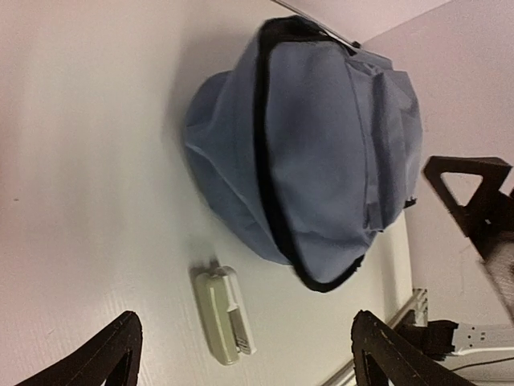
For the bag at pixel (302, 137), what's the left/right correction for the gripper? 48 mm to the right.
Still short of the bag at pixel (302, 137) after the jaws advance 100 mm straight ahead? Yes.
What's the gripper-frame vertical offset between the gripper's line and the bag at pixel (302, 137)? 22 mm up.
